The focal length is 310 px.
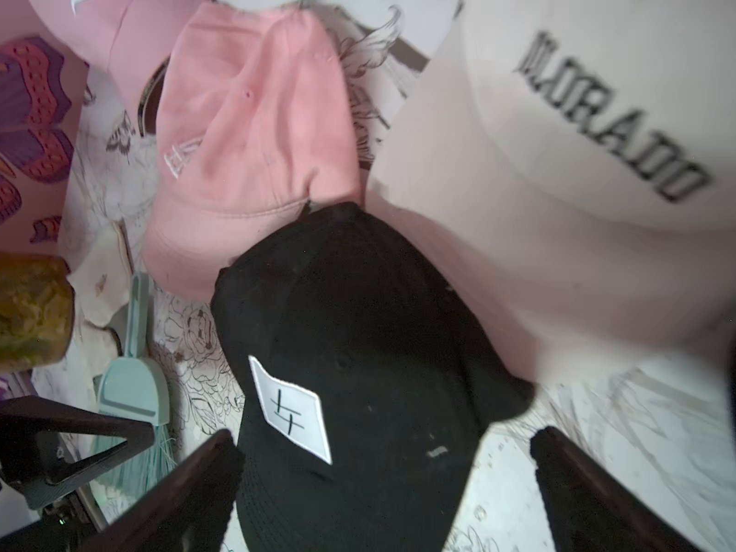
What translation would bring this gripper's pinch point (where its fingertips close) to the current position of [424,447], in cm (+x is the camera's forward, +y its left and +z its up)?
(3.9, -1.9, -2.0)

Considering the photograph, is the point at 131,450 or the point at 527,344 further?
the point at 131,450

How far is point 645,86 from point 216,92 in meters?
0.242

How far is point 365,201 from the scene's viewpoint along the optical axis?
0.203m

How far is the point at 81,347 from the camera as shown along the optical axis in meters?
0.412

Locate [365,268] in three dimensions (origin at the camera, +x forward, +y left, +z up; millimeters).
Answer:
(142, 0, 3)

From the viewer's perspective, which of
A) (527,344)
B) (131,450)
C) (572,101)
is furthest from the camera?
(131,450)

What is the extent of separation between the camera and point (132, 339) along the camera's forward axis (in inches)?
13.08

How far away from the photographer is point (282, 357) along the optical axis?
0.492 feet

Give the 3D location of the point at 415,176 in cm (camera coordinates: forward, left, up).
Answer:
(17.6, -2.8, 5.3)

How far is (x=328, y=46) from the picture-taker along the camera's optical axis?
0.629ft

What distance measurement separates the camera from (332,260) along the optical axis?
0.149m

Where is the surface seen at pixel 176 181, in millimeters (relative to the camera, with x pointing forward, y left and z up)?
(219, 130, 60)

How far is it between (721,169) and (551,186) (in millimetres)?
53

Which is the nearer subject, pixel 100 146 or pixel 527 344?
pixel 527 344

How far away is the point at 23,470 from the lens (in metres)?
0.205

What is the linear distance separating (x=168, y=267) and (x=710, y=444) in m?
0.325

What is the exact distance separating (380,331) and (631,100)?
0.111 m

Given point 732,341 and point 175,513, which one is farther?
point 732,341

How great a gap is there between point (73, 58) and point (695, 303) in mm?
745

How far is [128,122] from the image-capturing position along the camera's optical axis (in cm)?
37.6

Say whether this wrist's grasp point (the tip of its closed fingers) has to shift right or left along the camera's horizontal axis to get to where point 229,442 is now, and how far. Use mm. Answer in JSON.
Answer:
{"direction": "left", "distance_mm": 46}

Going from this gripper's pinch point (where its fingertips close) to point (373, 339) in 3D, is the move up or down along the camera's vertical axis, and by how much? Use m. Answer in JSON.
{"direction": "up", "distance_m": 0.025}

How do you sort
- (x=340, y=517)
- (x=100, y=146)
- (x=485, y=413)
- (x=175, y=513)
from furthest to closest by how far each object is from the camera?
1. (x=100, y=146)
2. (x=340, y=517)
3. (x=485, y=413)
4. (x=175, y=513)

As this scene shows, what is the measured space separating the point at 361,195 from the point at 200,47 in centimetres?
16.5

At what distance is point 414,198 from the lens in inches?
7.05

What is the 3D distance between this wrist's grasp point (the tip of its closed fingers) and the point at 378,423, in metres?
0.041
